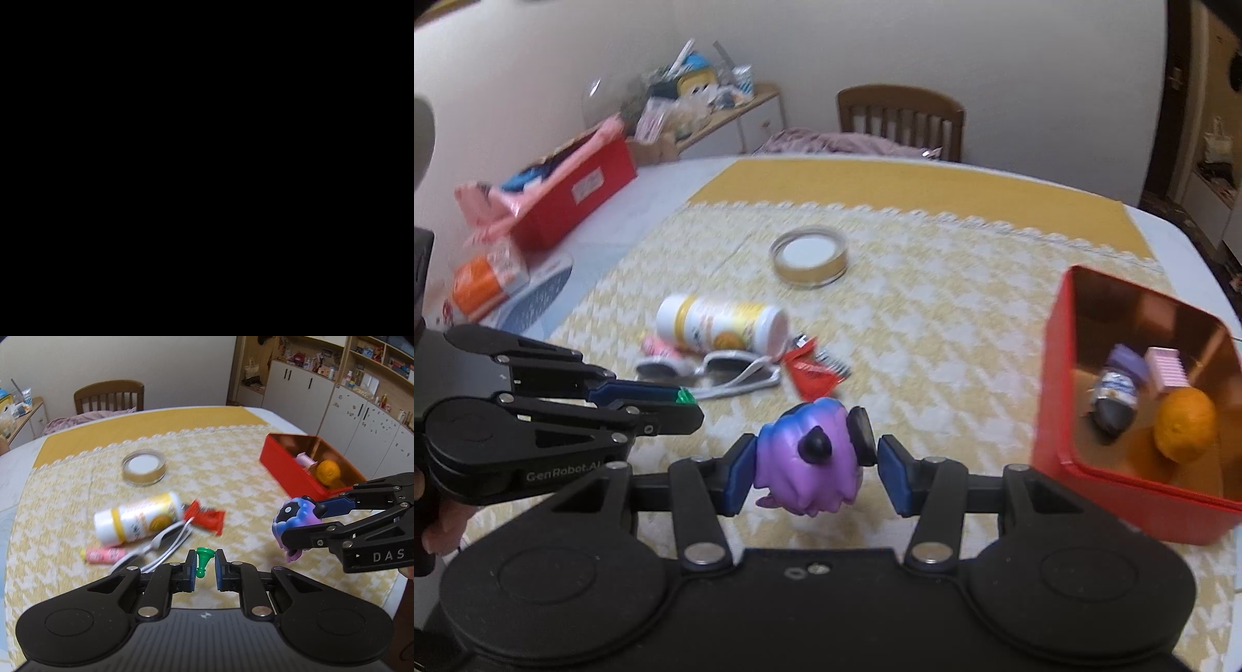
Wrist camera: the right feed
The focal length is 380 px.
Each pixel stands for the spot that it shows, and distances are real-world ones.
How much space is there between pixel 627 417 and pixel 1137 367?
1.128 ft

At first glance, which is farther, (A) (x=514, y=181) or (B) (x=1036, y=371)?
(A) (x=514, y=181)

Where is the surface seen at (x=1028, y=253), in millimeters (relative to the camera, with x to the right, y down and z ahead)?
(226, -108, 366)

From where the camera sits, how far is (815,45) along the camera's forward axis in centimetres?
93.2

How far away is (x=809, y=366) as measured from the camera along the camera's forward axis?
0.273 metres

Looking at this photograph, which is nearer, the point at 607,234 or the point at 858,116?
the point at 607,234

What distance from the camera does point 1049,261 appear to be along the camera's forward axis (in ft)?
1.162

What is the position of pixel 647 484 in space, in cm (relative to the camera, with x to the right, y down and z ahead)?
(-4.3, 3.3, 8.5)

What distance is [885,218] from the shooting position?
1.418ft

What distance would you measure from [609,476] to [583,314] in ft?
1.290

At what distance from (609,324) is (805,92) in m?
1.108

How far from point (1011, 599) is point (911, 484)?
0.181 ft

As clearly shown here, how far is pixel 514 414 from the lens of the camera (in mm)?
118

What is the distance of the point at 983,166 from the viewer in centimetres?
108.2

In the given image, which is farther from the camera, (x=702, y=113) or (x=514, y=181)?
(x=702, y=113)

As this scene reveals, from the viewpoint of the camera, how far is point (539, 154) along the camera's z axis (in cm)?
61.7

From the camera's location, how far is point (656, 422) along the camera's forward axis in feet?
0.584

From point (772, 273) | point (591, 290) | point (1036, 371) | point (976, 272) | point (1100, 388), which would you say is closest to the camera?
point (1100, 388)

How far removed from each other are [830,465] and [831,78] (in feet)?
4.197

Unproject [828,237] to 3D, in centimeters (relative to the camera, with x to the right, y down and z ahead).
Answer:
(0.9, -11.8, 38.2)

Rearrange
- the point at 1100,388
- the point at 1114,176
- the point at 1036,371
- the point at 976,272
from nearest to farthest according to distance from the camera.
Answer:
the point at 1100,388 < the point at 1036,371 < the point at 976,272 < the point at 1114,176

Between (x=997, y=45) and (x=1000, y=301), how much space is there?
102.7 cm

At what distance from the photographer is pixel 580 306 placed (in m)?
0.403
